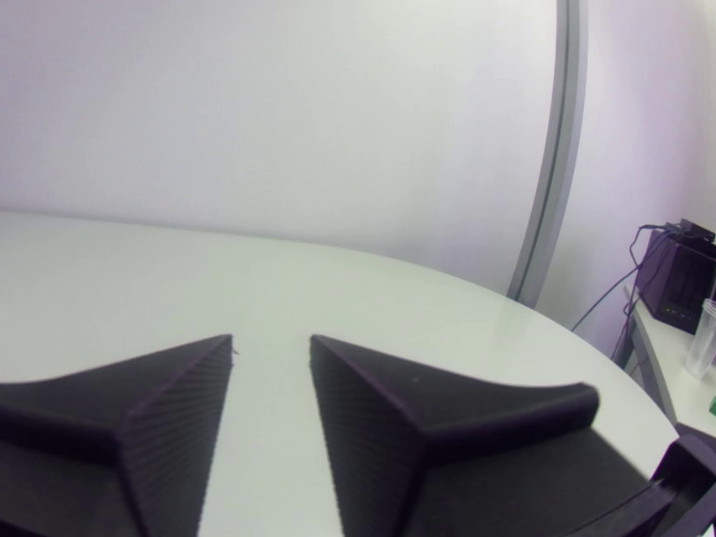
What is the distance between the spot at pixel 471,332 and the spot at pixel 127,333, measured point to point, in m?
approx 0.462 meters
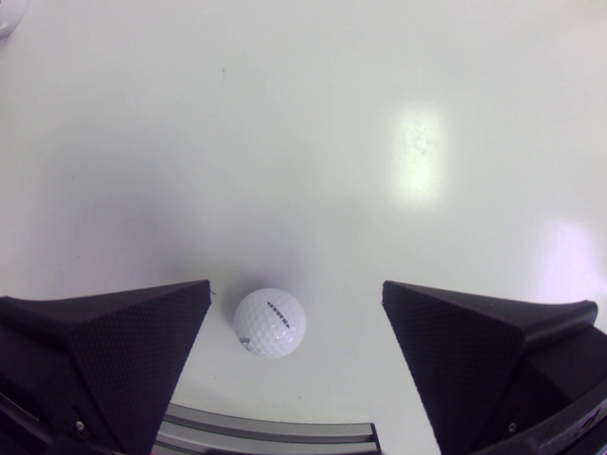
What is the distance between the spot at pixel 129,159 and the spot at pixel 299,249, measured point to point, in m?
approx 0.130 meters
